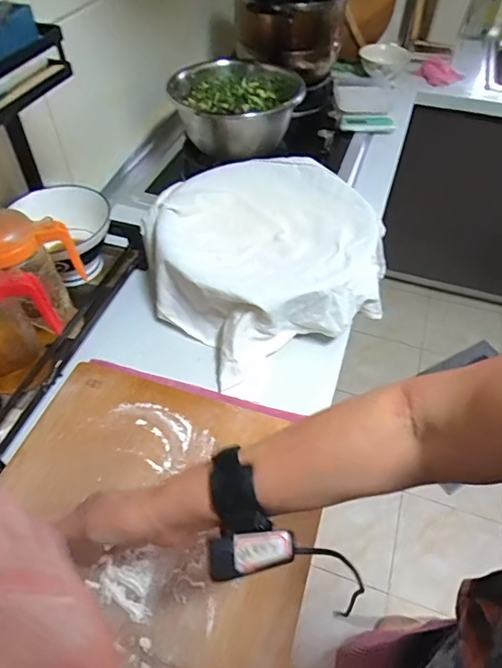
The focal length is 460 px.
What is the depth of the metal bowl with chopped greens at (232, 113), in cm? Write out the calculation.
Endpoints: (166, 92), (306, 92)
Real size ≈ 28.5 cm
Size in the image = 306 − 166 = 140 px
Depth = focal length × real size / size in the image = 460 × 28.5 / 140 = 93.6 cm
